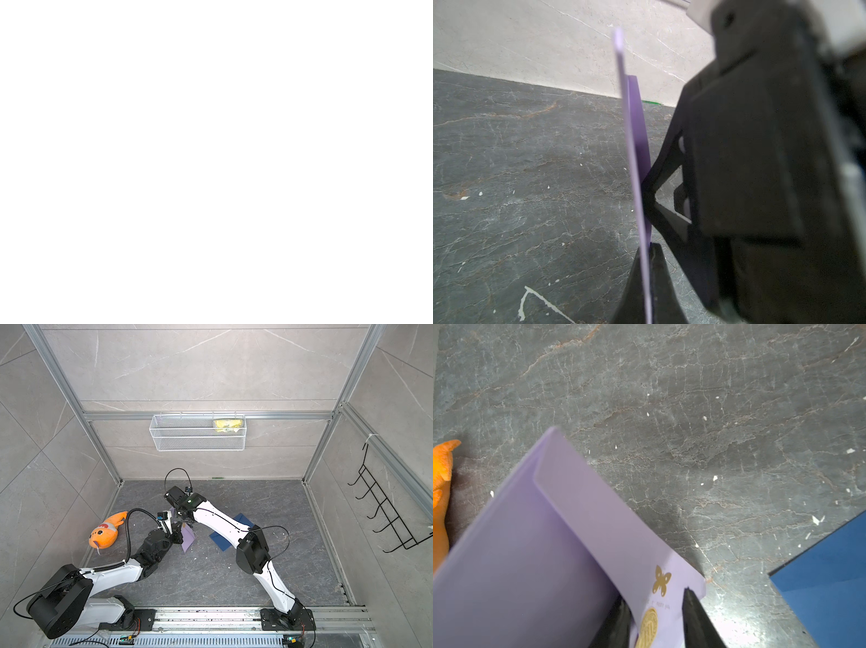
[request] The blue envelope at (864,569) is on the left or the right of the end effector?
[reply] right
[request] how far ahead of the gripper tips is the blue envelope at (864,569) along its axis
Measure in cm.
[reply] 7.4
